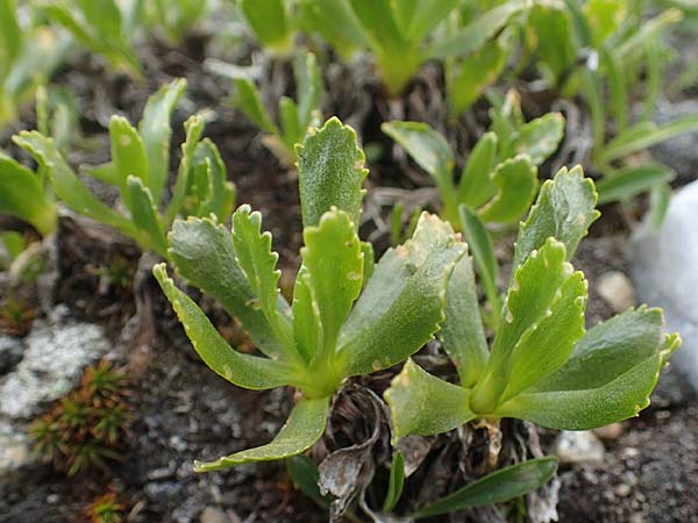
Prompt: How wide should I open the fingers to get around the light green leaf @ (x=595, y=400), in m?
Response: 0.008

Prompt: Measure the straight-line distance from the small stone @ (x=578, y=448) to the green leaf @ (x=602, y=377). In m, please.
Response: 0.026

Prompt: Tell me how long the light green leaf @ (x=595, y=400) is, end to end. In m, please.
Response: 0.025

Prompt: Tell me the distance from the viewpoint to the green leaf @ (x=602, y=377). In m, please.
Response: 0.161

